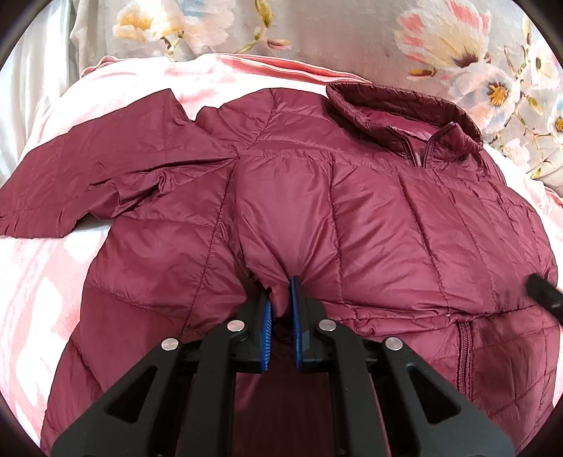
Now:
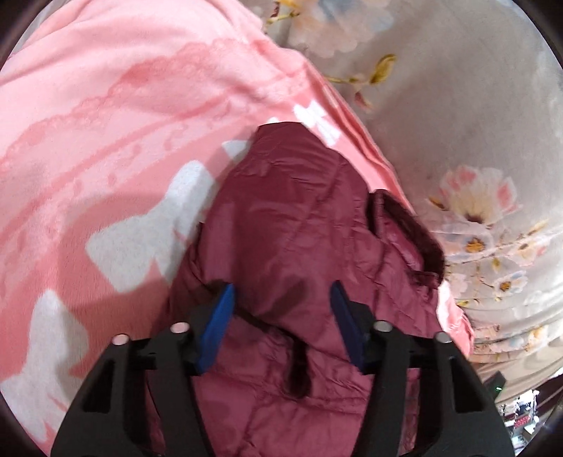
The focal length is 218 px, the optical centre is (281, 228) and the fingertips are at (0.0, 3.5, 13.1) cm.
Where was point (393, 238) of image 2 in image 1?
[387, 123]
